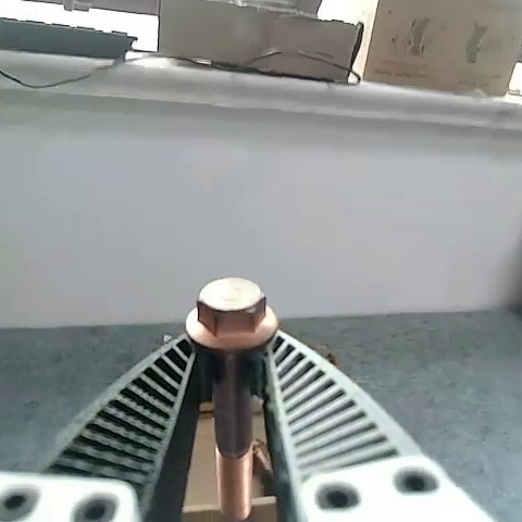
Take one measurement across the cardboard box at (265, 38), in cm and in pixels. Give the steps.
Actual size ≈ 17.8 cm
Edge pixels: (159, 22), (357, 53)
Apparent size = √((357 - 159)² + (53 - 22)²) = 200 px
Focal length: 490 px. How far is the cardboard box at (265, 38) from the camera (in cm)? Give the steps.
Depth = focal length · actual size / apparent size = 490 · 17.8 / 200 = 43.6 cm
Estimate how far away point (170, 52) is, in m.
0.437
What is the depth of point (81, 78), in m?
0.403
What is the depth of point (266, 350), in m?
0.119
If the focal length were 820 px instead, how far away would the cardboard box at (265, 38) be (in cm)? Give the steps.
Depth = focal length · actual size / apparent size = 820 · 17.8 / 200 = 73.0 cm
